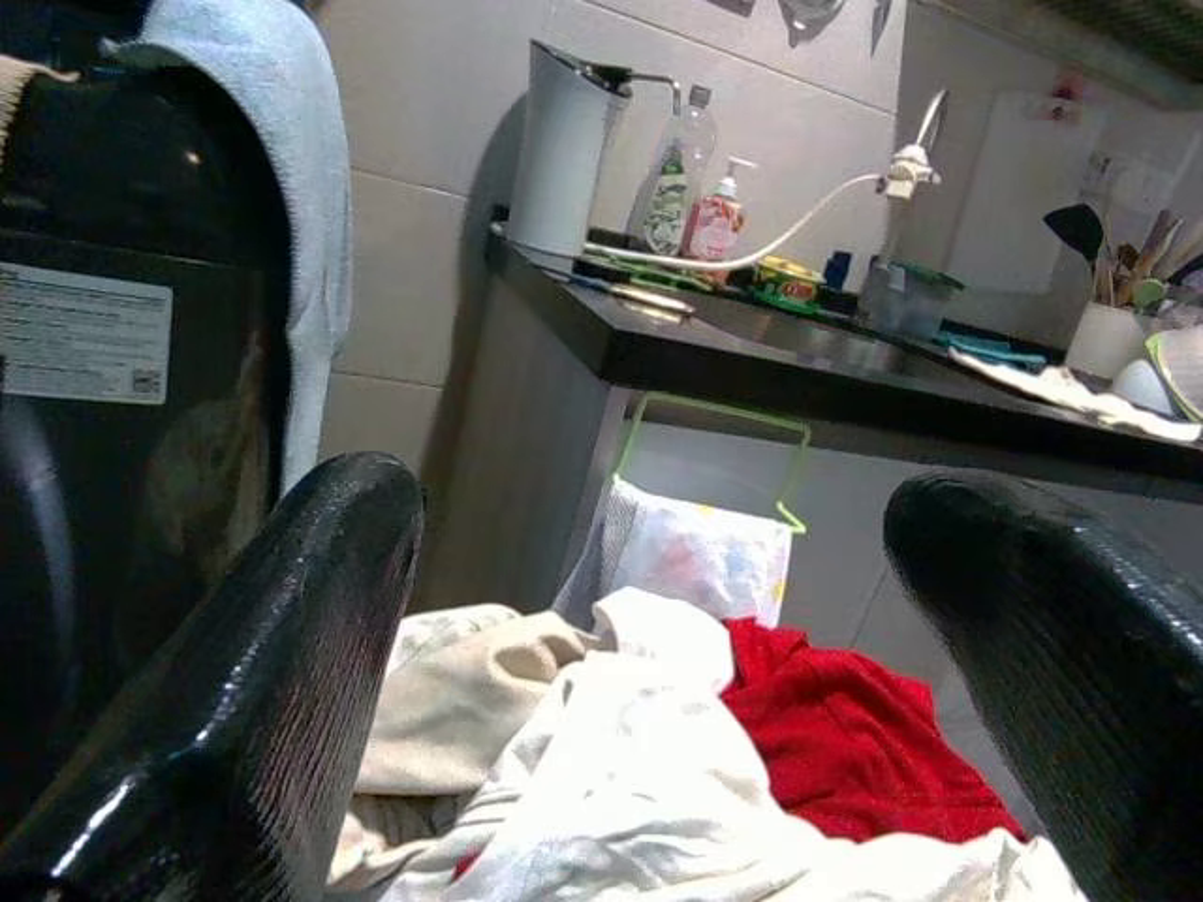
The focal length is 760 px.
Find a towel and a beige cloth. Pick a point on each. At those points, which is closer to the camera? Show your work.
Towel: at (711, 559), depth ≈ 62.4 cm
Beige cloth: at (474, 668), depth ≈ 30.4 cm
Depths: 30.4 < 62.4
Closer: beige cloth
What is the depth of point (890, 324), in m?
1.224
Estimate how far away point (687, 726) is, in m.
0.285
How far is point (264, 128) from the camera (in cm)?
29.1
